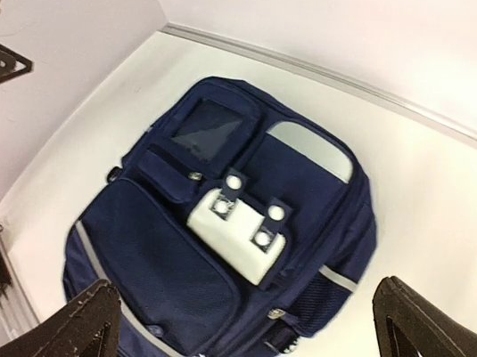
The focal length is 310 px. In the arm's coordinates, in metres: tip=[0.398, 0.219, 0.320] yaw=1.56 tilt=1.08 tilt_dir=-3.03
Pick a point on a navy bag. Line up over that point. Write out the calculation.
Navy bag: at (231, 231)
Where the gripper would land: (305, 319)
Offset right in the image ≈ -0.070 m
Offset up in the image ≈ 0.095 m
Image right, in the arm's axes = (cos(yaw), sin(yaw)) = (cos(1.56), sin(1.56)) = (0.011, 1.000)
Image up, in the arm's axes = (-sin(yaw), cos(yaw)) = (-1.000, 0.011)
Move = offset right * image right + offset up * image up = -0.070 * (0.011, 1.000) + 0.095 * (-1.000, 0.011) = (-0.096, -0.069) m
New position = tip + move = (0.398, 0.219) + (-0.096, -0.069) = (0.302, 0.150) m
Length of the move = sqrt((-0.096)^2 + (-0.069)^2) = 0.118 m
Lined up already (within 0.02 m)? 0.118 >= 0.02, so no
